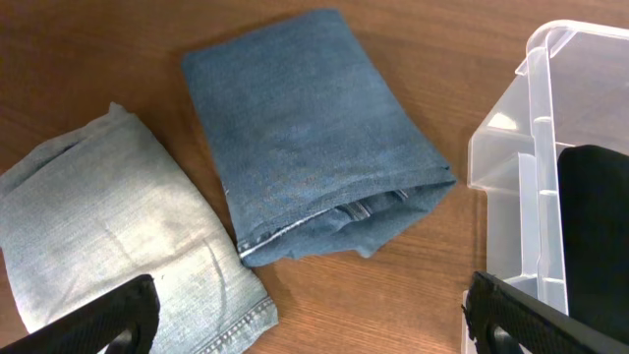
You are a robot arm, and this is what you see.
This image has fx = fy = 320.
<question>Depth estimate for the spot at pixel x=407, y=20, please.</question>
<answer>About 41.3 cm from the camera.</answer>
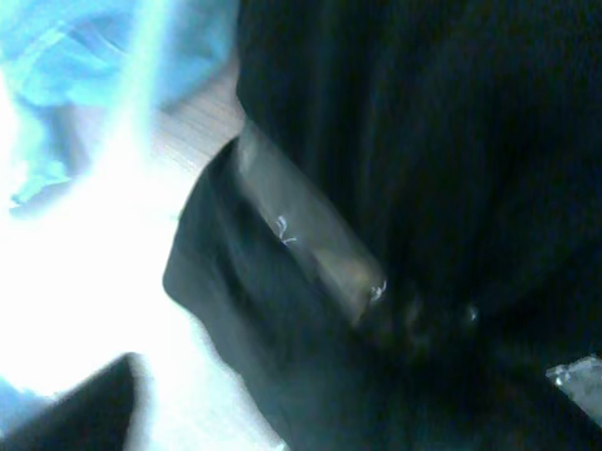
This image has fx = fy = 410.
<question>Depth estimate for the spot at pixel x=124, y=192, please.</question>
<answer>About 27.4 cm from the camera.</answer>
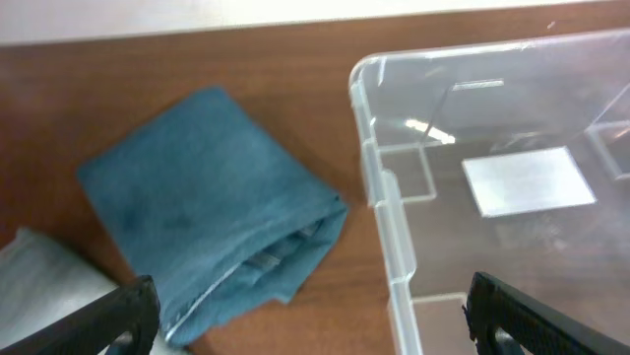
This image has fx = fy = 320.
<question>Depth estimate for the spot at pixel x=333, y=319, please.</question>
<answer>About 30.8 cm from the camera.</answer>
